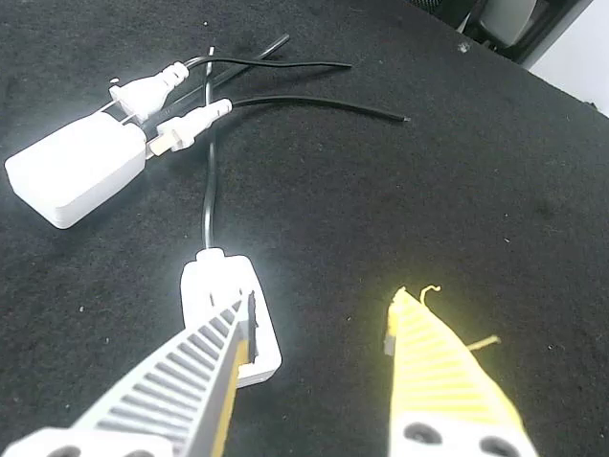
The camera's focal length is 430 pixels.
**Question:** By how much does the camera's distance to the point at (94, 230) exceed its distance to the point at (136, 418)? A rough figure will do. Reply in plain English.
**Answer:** Around 0.11 metres, I think.

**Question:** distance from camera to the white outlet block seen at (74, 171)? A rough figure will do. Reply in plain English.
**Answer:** Its depth is about 0.18 metres.

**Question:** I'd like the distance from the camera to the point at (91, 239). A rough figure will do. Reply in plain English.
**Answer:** 0.19 metres from the camera.

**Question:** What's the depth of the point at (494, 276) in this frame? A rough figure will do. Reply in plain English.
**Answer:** Around 0.25 metres.

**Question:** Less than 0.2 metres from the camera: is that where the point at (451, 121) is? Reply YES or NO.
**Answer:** NO.

